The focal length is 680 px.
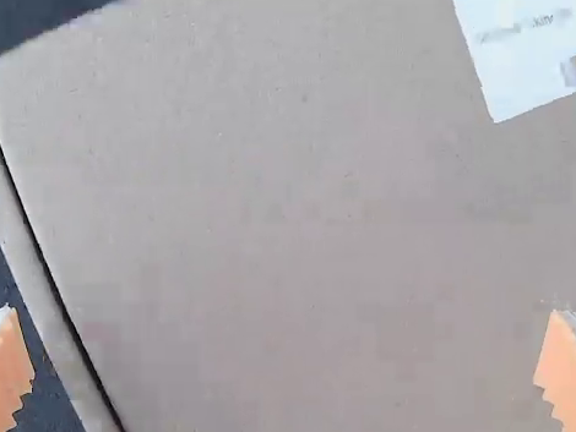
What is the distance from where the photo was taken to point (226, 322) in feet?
0.400

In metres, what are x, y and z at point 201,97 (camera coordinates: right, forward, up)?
(-0.015, 0.119, 0.021)

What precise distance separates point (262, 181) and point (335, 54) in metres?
0.028

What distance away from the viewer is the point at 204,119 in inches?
4.69

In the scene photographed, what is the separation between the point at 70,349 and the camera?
0.116 metres

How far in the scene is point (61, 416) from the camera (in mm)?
199

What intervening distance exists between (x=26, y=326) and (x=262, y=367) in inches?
4.26

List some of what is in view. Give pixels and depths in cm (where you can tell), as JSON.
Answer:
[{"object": "white paper label", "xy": [533, 9]}, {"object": "shut brown cardboard box", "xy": [271, 279], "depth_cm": 12.4}]

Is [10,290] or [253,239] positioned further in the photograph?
[10,290]

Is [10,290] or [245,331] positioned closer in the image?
[245,331]

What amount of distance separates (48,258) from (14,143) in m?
0.022

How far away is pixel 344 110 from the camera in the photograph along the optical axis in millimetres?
126

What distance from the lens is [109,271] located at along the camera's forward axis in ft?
0.382

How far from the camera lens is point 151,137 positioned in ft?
0.384

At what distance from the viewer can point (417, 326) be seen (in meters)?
0.132

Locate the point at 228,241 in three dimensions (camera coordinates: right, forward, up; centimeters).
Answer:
(-1.1, 12.1, -0.5)

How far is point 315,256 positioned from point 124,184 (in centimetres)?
3.8
